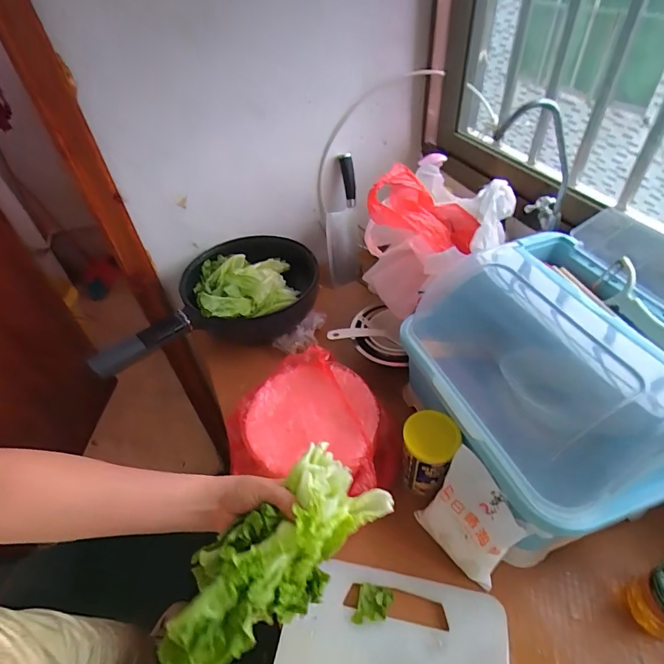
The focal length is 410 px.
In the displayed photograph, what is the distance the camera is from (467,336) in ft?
2.117

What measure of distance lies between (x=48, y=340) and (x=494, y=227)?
1316 millimetres

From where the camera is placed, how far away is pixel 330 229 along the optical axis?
3.172ft

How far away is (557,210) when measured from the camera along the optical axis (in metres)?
0.620

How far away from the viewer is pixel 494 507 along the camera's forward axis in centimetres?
47.4

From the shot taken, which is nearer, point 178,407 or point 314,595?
point 314,595

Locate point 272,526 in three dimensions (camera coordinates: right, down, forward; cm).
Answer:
(-5.7, 18.4, 38.4)

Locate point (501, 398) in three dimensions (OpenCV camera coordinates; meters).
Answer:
(0.258, 0.100, 0.620)

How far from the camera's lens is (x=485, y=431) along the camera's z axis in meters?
0.491

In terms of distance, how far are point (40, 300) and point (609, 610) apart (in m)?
1.508

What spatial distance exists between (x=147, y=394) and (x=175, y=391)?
12.3 cm

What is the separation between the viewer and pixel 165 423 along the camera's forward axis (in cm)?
178.6

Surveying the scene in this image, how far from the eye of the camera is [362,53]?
47.6 cm

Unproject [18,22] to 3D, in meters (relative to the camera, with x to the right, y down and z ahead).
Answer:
(-0.414, -0.410, 0.537)

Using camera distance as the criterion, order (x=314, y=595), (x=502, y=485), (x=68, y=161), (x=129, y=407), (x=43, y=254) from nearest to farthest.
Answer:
(x=314, y=595) → (x=502, y=485) → (x=68, y=161) → (x=129, y=407) → (x=43, y=254)

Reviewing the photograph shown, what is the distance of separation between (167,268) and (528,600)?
916 mm

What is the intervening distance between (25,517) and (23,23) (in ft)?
2.030

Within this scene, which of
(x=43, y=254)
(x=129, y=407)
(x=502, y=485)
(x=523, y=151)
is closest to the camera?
(x=502, y=485)

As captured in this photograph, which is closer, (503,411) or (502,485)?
(502,485)

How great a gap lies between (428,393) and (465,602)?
0.979 ft

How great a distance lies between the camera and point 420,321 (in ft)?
2.130

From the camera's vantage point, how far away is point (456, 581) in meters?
0.524

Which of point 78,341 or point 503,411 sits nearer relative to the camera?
point 503,411
